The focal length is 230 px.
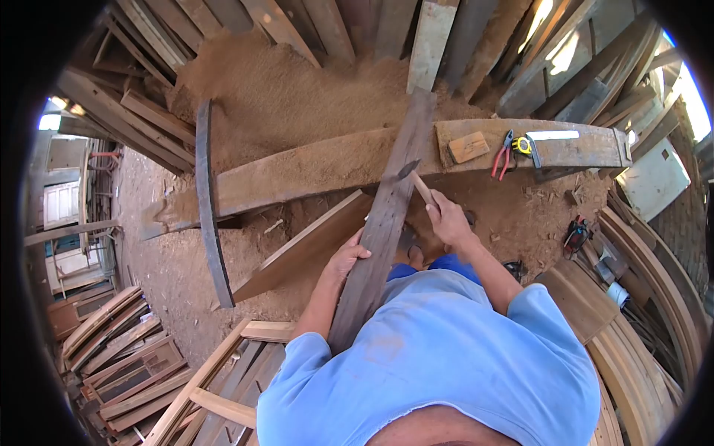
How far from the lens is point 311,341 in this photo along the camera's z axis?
1.230ft

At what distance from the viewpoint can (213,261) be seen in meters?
0.775

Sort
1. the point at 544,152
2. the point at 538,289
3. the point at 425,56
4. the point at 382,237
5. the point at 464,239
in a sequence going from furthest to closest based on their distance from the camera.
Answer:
the point at 425,56 → the point at 544,152 → the point at 382,237 → the point at 464,239 → the point at 538,289

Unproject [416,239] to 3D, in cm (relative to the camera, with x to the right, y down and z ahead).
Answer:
(23.7, 3.9, 128.2)

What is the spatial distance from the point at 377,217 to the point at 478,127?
48.2 cm

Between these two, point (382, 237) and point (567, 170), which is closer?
point (382, 237)

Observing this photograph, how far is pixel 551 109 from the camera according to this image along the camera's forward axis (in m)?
0.948

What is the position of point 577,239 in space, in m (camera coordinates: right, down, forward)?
(1.371, 0.048, 1.093)

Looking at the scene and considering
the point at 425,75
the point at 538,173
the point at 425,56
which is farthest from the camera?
the point at 538,173

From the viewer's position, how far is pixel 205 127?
28.79 inches

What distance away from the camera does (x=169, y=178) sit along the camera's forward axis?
159.9 centimetres

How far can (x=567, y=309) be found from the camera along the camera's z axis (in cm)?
96.9

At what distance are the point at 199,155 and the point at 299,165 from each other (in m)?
0.524

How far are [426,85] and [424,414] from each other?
3.880 feet

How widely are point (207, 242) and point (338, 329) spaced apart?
2.333ft

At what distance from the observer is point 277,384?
23.0cm

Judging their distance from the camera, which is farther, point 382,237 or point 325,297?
point 382,237

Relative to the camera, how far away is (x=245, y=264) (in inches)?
61.30

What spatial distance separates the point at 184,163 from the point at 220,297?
4.549 feet

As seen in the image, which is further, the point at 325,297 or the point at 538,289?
the point at 325,297

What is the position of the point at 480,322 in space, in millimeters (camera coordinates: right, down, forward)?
(162, 137, 303)

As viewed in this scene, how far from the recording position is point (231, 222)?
1.359m

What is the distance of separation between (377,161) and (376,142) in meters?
0.065
